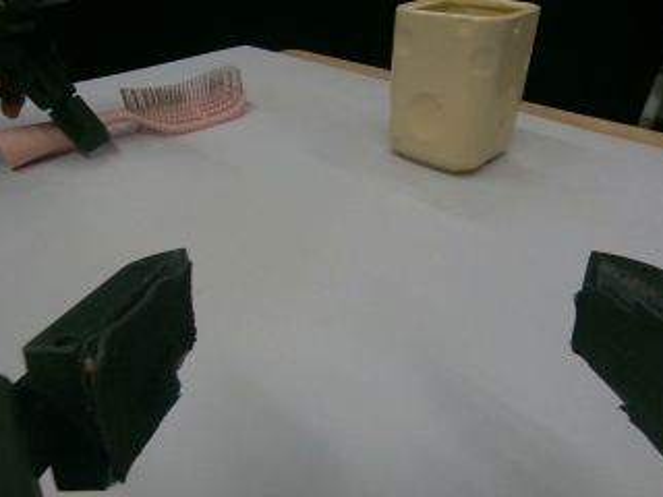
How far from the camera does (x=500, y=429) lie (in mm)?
171

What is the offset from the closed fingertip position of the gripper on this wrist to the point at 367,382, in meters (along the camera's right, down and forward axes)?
(0.005, 0.050, 0.078)

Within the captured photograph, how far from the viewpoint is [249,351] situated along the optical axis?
0.205 metres

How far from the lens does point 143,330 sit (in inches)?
2.90

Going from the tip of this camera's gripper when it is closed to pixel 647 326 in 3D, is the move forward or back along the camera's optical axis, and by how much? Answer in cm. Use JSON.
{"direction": "back", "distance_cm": 4.2}

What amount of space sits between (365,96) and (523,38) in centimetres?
21.8

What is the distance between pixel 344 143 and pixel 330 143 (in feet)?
0.041

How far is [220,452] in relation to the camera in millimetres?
166

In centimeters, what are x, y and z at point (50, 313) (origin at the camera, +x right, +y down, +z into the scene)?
(-14.1, 3.3, 22.7)

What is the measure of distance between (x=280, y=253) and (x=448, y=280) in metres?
0.097

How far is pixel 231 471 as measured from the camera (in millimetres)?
161

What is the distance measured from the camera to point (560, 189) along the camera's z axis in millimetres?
321

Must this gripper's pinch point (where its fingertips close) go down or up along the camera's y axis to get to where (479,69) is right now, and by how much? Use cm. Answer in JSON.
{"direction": "up", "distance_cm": 12.3}

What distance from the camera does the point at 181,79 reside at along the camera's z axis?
21.71 inches

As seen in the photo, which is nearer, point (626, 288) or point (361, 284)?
point (626, 288)

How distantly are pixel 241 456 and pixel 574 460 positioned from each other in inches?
4.75

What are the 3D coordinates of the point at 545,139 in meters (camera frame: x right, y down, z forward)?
(0.189, -0.096, 0.392)

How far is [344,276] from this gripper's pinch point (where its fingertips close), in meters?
0.134

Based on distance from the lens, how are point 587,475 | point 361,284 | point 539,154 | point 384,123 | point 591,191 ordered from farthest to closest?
point 384,123, point 539,154, point 591,191, point 361,284, point 587,475

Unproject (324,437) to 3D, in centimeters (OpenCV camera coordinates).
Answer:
(-0.3, 7.2, 17.0)

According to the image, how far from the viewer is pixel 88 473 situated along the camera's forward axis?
0.220ft

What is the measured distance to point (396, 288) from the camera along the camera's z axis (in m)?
0.238

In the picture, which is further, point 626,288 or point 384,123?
point 384,123

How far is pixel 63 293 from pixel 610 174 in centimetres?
37.6

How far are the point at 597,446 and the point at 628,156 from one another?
288 millimetres

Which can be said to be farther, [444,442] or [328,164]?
[328,164]

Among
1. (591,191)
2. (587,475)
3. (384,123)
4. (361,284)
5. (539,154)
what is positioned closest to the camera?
(587,475)
